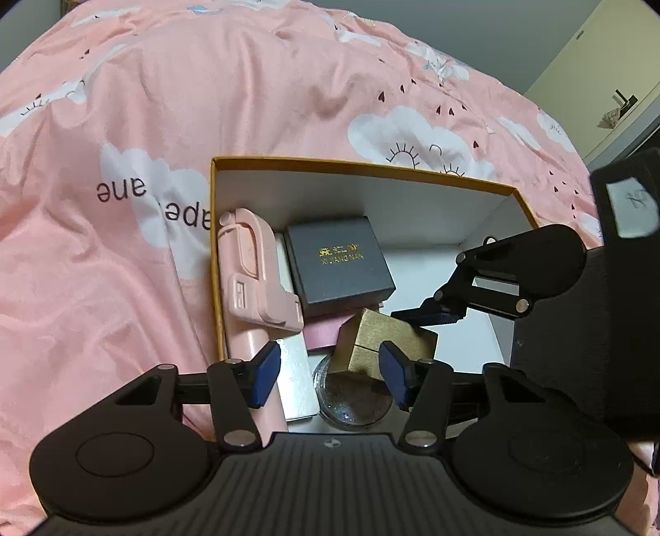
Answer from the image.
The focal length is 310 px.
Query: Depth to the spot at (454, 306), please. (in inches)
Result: 6.8 inches
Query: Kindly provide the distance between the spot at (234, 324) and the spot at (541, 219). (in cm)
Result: 50.3 centimeters
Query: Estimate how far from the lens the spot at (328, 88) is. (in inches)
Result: 12.5 inches
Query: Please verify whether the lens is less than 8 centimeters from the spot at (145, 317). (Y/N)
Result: N
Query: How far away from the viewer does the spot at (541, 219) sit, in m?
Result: 0.431 meters
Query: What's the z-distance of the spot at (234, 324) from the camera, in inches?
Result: 7.3 inches
